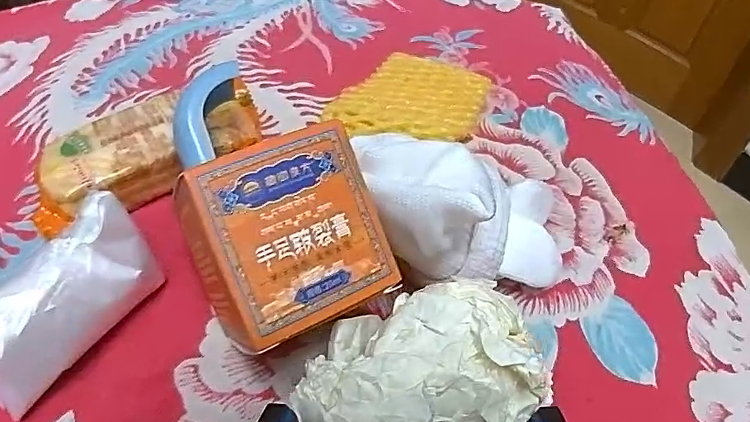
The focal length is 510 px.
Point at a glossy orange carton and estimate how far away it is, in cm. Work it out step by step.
Position in the image: (290, 235)
Edge pixels: (250, 145), (319, 323)
Size in the image = √((319 − 250)² + (323 − 145)²) = 191 px
Actual size ≈ 4.7 cm
Depth = focal length × actual size ÷ size in the image = 510 × 4.7 ÷ 191 = 12.5 cm
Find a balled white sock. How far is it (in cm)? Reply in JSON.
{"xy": [471, 206], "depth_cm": 13.0}
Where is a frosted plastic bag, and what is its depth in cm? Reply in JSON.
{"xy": [58, 297], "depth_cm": 12.0}
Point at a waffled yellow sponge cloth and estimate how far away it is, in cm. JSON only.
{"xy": [409, 99], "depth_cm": 21.9}
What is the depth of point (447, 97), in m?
0.22
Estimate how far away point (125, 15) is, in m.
0.26
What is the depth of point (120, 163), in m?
0.16
